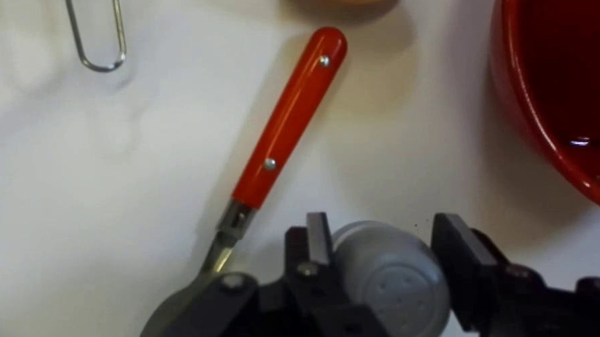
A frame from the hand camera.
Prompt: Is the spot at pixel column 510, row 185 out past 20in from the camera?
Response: no

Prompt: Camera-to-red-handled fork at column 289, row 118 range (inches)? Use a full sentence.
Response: The distance between the lens and the red-handled fork at column 289, row 118 is 9in.

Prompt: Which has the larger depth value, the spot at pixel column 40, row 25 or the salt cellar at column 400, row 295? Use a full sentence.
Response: Of the spot at pixel column 40, row 25 and the salt cellar at column 400, row 295, the more remote from the camera is the spot at pixel column 40, row 25.

